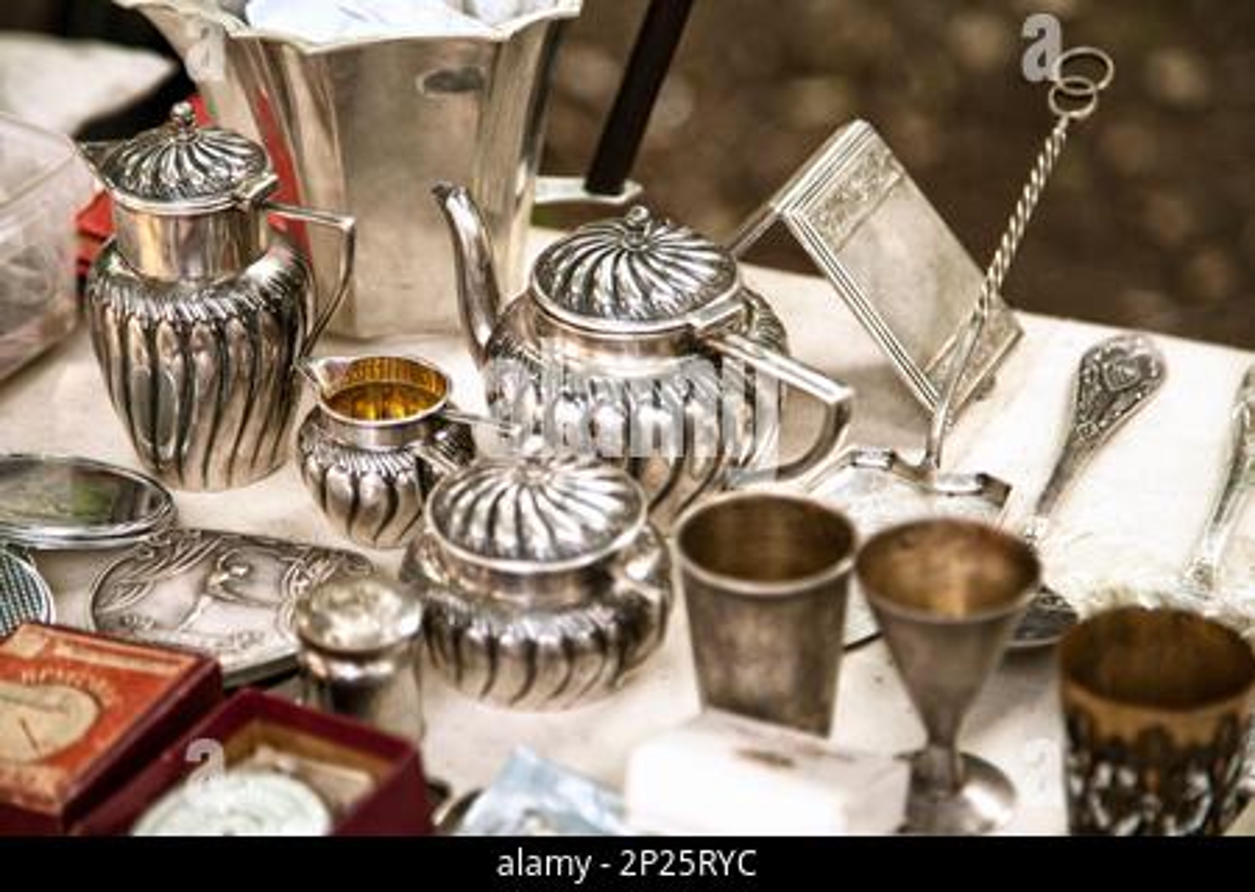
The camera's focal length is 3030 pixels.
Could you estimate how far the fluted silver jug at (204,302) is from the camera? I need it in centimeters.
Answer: It's 128.1 cm away.
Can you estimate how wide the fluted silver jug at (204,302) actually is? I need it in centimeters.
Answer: Maybe 11.1 cm.
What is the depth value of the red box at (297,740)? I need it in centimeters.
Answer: I'd say 109.3 cm.
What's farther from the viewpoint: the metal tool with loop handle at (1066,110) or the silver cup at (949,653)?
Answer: The metal tool with loop handle, by depth.
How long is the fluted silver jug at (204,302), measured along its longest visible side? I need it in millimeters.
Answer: I'd put the fluted silver jug at (204,302) at 164 mm.
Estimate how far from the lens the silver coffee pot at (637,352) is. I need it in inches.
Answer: I'd say 49.0 in.
